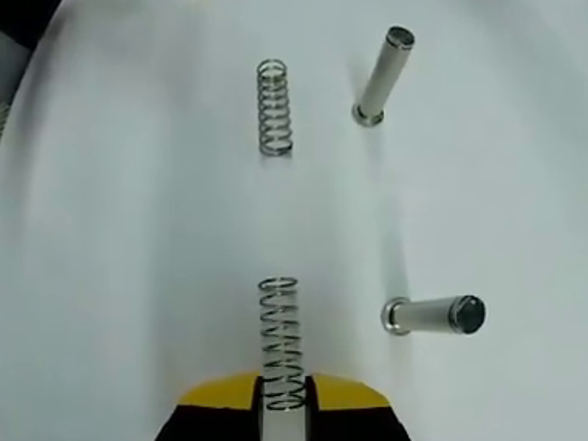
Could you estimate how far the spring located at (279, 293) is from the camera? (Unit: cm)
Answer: about 13.4 centimetres
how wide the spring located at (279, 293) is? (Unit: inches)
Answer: about 0.6 inches
